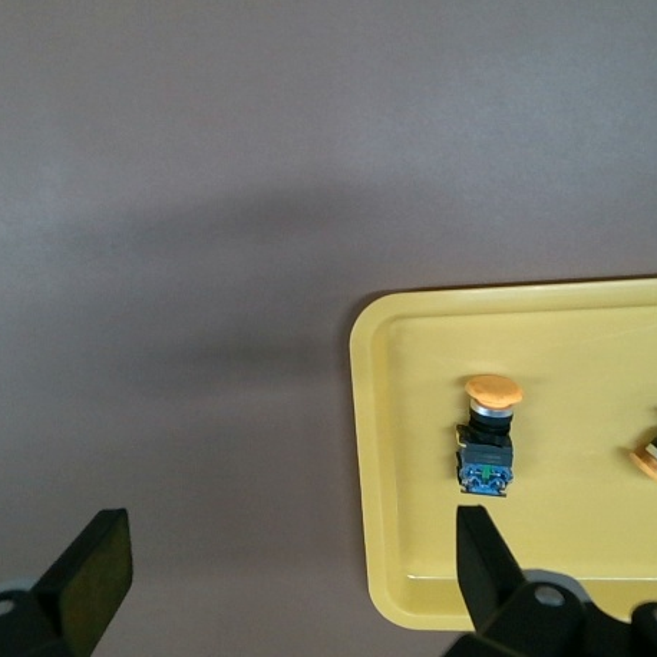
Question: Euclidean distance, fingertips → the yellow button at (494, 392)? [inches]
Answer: about 9.5 inches

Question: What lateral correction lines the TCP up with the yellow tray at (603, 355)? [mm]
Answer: right 203 millimeters

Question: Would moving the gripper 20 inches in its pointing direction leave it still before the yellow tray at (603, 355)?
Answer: no

